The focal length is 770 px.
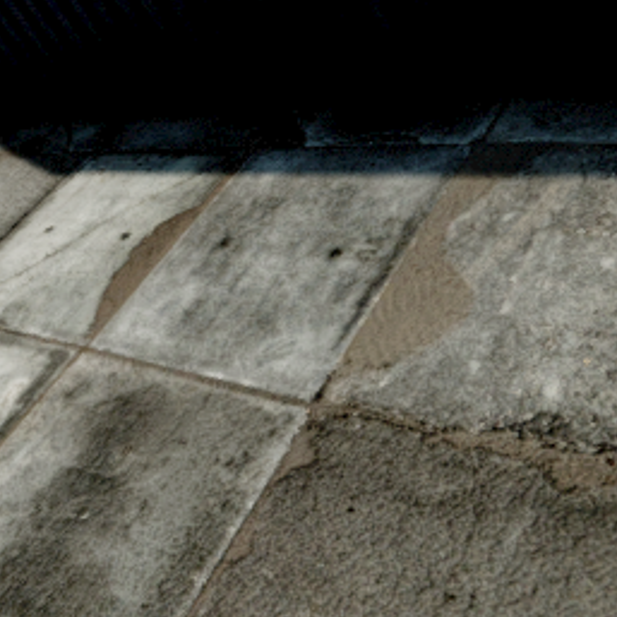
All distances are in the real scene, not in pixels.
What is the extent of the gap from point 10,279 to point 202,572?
3.56 meters

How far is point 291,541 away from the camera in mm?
3211

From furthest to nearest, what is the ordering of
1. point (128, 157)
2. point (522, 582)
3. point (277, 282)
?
point (128, 157)
point (277, 282)
point (522, 582)

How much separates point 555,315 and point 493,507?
98 centimetres

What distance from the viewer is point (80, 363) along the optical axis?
15.8 feet

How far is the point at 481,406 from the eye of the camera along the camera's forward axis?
3265mm

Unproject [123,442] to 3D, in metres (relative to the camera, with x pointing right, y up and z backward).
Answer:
(-0.97, -0.71, -4.11)

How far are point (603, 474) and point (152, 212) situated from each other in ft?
13.1

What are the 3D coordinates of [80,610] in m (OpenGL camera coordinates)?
(-1.00, -1.33, -3.44)

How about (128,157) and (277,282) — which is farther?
(128,157)

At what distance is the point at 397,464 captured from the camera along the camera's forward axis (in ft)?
10.7

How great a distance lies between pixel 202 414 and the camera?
13.1ft

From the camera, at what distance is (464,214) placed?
13.8 feet

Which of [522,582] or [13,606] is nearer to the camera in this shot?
[522,582]

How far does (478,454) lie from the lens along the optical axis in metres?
3.11

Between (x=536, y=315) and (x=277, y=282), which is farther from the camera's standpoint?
(x=277, y=282)

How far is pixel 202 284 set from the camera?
4839mm

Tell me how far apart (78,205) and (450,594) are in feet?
15.8

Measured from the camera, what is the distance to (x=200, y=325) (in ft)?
14.9

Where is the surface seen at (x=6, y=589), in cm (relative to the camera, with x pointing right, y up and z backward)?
(-143, -134, -373)

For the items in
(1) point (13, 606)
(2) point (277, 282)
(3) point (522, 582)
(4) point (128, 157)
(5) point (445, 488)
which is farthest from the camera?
(4) point (128, 157)

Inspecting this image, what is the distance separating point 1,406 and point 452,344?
2900 millimetres

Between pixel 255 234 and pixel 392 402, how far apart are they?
1.89 metres
